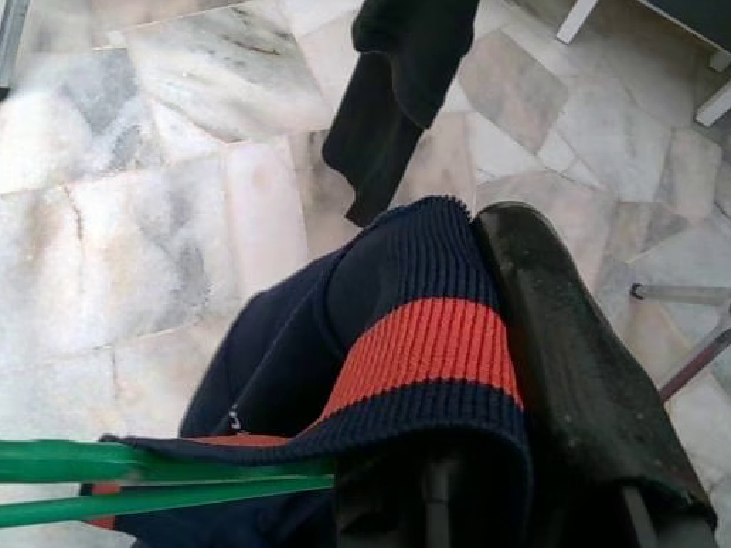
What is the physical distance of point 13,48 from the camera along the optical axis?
2.982 feet

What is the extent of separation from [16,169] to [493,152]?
841 millimetres

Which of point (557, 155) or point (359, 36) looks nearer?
point (359, 36)

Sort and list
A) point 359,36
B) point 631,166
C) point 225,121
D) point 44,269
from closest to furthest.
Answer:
1. point 359,36
2. point 44,269
3. point 225,121
4. point 631,166

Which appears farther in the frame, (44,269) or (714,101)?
(714,101)

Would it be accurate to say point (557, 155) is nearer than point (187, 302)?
No

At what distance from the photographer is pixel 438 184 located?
1089mm

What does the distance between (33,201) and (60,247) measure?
88 mm

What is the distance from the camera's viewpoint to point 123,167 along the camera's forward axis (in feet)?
3.082

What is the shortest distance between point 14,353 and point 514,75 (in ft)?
3.616

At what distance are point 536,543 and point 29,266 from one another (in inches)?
35.56

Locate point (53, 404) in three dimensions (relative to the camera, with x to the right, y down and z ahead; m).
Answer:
(-0.406, 0.170, 0.765)

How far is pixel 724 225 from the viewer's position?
1.241 metres

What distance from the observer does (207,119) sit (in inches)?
40.25

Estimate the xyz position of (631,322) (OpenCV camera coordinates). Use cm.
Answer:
(49.5, 9.0, 105.6)

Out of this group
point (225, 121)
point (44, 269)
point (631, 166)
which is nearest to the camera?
point (44, 269)

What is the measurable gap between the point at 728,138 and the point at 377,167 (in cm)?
104.9

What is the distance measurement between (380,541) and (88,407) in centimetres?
79.9

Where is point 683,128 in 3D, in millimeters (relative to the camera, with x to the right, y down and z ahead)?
(765, -351, 1357)

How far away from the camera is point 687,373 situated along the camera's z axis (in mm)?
794

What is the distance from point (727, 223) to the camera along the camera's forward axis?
124.4cm

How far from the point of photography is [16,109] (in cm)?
94.1

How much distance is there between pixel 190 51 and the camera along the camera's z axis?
1086mm
